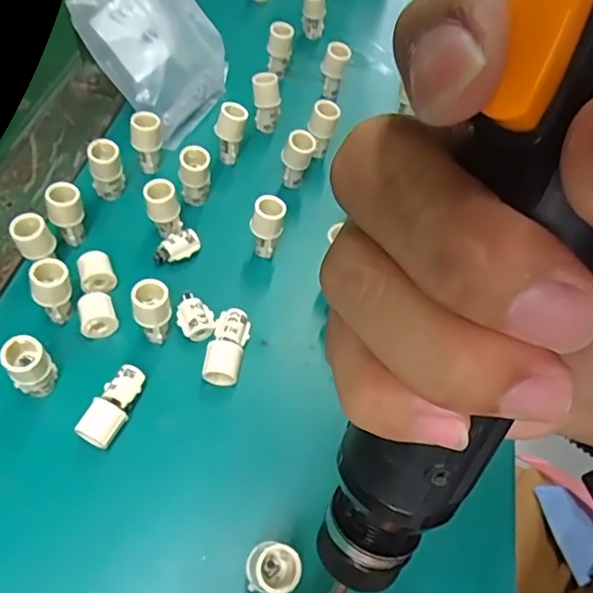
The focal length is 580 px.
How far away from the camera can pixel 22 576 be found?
0.269 m

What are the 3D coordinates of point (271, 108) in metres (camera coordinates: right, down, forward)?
(-0.018, -0.140, 0.430)

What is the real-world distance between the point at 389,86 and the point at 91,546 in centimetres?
42.0

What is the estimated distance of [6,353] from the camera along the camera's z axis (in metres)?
0.281

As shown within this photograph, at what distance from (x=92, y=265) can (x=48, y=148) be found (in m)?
0.123

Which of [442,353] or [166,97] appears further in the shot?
[166,97]

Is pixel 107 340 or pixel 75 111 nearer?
pixel 107 340

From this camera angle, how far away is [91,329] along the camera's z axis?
32.3cm

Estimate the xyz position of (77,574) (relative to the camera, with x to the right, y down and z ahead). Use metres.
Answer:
(-0.104, 0.132, 0.274)

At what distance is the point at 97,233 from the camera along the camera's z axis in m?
0.397

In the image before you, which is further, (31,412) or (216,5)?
(216,5)

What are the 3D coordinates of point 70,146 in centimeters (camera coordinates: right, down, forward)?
(-16.2, -10.7, 41.5)

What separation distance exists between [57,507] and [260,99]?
0.969 ft

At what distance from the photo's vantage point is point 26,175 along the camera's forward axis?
394 millimetres

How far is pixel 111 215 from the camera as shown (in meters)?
0.402

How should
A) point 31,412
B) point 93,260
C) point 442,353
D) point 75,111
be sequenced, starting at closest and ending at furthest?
1. point 442,353
2. point 31,412
3. point 93,260
4. point 75,111

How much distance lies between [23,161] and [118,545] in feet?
0.873

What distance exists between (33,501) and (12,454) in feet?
0.089

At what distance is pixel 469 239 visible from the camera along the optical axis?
9.0cm

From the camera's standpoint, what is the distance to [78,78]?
45.0 centimetres

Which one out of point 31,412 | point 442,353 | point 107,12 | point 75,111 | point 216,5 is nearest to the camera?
point 442,353

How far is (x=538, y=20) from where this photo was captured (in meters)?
0.078

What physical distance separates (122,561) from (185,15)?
0.372 m
